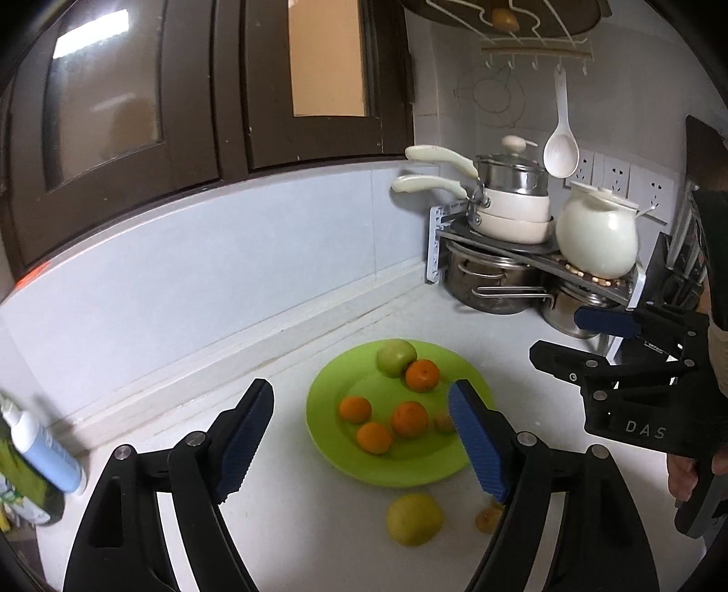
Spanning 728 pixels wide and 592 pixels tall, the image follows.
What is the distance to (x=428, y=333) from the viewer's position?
0.452m

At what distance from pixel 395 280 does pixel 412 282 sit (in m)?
0.051

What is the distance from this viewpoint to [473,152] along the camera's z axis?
0.506m

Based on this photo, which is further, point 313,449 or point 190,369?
point 190,369

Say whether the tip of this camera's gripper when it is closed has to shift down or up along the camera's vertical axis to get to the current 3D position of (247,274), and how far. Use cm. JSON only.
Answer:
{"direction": "up", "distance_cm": 8.1}

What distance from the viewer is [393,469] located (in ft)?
0.800

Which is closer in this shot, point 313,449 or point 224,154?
point 313,449

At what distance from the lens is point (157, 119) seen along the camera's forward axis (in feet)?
0.767

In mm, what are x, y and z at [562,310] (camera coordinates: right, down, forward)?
(358, 3, 406)

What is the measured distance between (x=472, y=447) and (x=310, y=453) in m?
0.242

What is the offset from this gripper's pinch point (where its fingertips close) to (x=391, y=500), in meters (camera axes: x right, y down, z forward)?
(0.030, 0.152, 0.096)

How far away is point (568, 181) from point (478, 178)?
0.240 metres

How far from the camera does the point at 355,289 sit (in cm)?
48.3

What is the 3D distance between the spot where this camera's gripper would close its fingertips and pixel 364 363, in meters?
0.253

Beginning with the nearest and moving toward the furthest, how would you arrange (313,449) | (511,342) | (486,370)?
(313,449) < (486,370) < (511,342)

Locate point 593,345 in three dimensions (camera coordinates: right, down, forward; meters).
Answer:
(0.424, 0.066, 0.378)

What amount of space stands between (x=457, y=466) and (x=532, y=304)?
0.405m

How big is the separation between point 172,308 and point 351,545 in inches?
13.04

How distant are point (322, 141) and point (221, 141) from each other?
0.556ft

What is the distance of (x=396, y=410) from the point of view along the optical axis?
11.14 inches

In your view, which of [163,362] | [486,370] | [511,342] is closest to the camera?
[163,362]

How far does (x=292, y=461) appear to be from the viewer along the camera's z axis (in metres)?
0.268

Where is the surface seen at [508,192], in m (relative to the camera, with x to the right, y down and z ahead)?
(0.250, -0.196, 0.397)

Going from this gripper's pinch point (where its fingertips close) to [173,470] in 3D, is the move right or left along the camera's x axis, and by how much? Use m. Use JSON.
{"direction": "left", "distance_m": 0.052}

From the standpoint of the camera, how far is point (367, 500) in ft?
0.747

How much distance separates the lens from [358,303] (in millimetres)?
489

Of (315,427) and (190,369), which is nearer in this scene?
(315,427)
